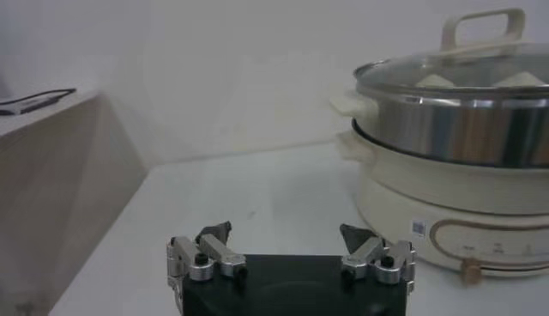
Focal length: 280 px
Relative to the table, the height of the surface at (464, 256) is 3.6 centimetres.
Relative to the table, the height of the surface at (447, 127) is 18.6 centimetres.
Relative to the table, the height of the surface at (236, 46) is 25.0 centimetres.
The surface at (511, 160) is 16.1 centimetres above the table.
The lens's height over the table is 29.9 centimetres.
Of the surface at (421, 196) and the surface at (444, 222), the surface at (421, 196) is higher.
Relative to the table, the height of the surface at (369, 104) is 19.6 centimetres.
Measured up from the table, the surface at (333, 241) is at 0.0 centimetres.
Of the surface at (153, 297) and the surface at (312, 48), the surface at (153, 297) is lower.
